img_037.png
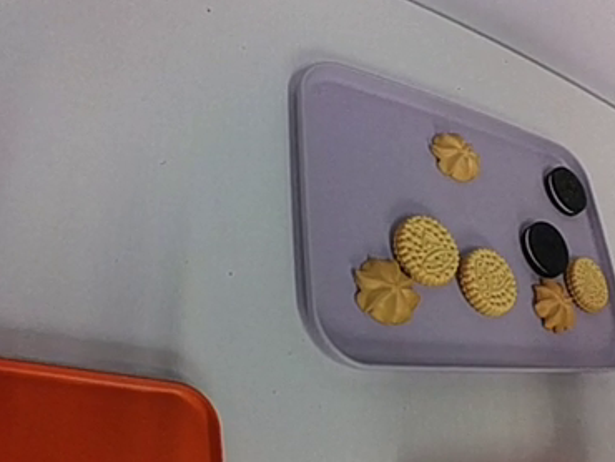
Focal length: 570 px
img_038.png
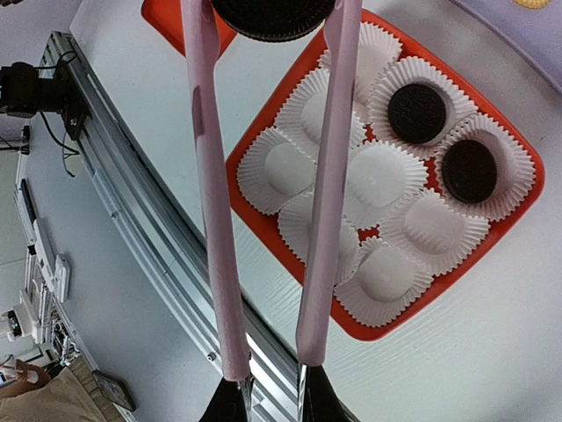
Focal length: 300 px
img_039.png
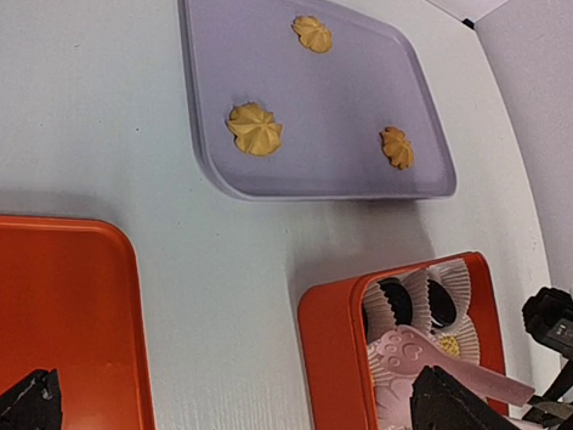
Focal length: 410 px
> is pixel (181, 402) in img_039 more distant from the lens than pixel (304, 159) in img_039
No
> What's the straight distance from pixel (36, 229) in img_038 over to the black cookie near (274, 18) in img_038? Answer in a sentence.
Going straight from pixel (36, 229) in img_038 to the black cookie near (274, 18) in img_038 covers 776 mm.
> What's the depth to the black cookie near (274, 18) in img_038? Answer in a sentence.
The depth of the black cookie near (274, 18) in img_038 is 94 mm.
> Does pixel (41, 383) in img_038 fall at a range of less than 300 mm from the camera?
No
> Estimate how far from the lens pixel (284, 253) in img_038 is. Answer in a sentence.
The camera sees pixel (284, 253) in img_038 at a depth of 250 mm.
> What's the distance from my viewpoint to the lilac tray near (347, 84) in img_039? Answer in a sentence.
Measured from the camera, the lilac tray near (347, 84) in img_039 is 388 mm away.
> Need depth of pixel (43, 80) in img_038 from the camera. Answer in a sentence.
The distance from the camera to pixel (43, 80) in img_038 is 389 mm.
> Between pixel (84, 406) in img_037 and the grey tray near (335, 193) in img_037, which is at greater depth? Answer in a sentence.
Checking pixel (84, 406) in img_037 against the grey tray near (335, 193) in img_037, the farther from the camera turns out to be the grey tray near (335, 193) in img_037.
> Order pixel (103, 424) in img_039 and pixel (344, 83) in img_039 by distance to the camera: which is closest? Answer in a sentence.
Out of pixel (103, 424) in img_039 and pixel (344, 83) in img_039, closest to the camera is pixel (103, 424) in img_039.
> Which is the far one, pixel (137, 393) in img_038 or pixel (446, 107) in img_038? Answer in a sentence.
Given pixel (137, 393) in img_038 and pixel (446, 107) in img_038, the farther one from the lens is pixel (137, 393) in img_038.
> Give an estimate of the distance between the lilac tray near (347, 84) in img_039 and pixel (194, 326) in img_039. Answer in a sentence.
The distance of the lilac tray near (347, 84) in img_039 from pixel (194, 326) in img_039 is about 270 mm.
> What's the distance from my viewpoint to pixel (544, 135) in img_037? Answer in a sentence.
As far as I can tell, pixel (544, 135) in img_037 is 514 mm from the camera.
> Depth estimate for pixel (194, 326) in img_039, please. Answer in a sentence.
The camera's distance to pixel (194, 326) in img_039 comes out to 241 mm.
